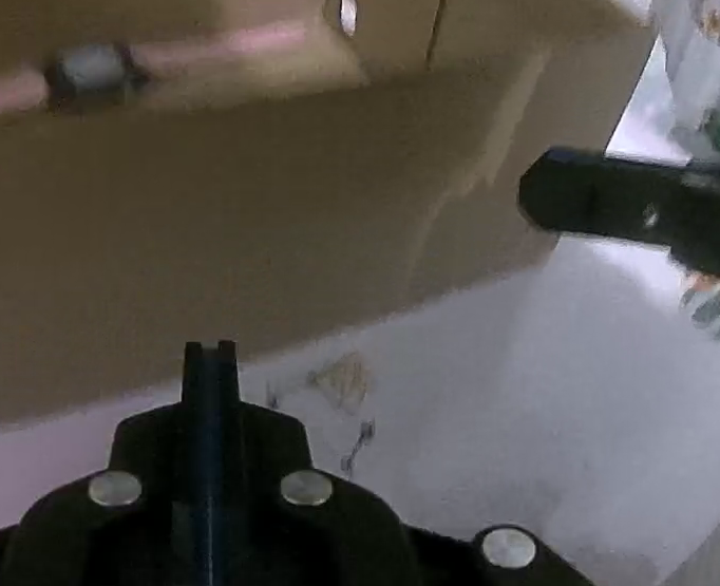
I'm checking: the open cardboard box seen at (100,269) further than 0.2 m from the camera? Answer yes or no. No
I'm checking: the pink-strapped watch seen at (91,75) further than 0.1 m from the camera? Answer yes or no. Yes
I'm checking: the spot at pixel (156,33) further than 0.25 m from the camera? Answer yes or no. Yes
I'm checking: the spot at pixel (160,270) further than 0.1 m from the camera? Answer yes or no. Yes
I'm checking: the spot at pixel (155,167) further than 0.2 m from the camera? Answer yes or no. No
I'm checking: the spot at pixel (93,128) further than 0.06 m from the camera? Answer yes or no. Yes
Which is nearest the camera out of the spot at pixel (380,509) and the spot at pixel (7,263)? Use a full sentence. Between the spot at pixel (380,509) and the spot at pixel (7,263), the one closer to the camera is the spot at pixel (380,509).
